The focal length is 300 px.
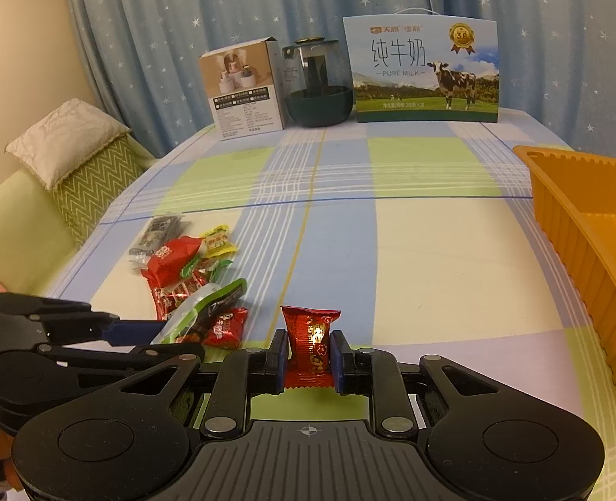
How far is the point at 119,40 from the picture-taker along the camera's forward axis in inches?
35.93

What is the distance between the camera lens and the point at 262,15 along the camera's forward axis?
2.258ft

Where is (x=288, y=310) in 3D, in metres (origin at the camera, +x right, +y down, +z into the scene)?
(-0.010, 0.030, 0.151)

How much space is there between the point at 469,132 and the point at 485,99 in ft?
0.316

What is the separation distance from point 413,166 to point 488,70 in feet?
0.956

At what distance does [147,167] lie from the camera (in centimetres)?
117.3

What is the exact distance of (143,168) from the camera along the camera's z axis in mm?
1160

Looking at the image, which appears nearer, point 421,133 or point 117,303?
point 117,303

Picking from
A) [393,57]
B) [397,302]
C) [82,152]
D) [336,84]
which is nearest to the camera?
[397,302]

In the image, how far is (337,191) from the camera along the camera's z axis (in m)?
0.338

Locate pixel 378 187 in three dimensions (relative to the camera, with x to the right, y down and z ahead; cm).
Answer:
(8.0, -7.1, 33.2)

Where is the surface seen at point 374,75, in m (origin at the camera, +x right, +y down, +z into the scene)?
(0.114, -0.305, 0.459)

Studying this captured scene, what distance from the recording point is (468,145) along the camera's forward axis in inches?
15.39

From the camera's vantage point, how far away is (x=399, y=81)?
45.6cm

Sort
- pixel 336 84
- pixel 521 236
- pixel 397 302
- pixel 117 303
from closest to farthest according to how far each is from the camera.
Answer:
pixel 397 302 → pixel 521 236 → pixel 117 303 → pixel 336 84

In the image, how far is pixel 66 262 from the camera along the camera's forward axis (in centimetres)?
100.5

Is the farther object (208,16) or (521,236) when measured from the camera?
(208,16)

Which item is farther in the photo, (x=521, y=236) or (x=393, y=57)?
(x=393, y=57)

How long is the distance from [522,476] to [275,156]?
1.515 ft

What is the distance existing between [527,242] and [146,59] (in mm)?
1369

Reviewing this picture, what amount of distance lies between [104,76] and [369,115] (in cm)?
136.3

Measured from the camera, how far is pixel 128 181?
41.35 inches

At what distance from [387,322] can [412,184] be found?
0.621 ft
